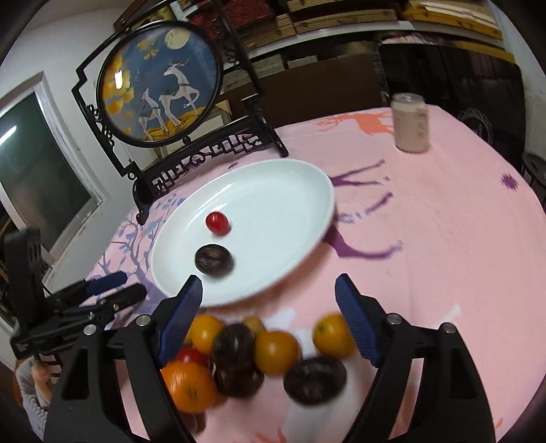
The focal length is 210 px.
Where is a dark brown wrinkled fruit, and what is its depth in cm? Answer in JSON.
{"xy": [213, 260], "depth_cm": 21.8}
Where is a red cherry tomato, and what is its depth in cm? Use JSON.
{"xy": [216, 222], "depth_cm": 27.2}
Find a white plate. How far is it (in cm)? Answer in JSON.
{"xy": [301, 212], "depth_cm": 26.0}
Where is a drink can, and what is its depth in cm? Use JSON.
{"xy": [412, 122], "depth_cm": 23.7}
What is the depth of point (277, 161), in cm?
32.7
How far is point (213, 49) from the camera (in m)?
0.32
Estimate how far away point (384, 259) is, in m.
0.17
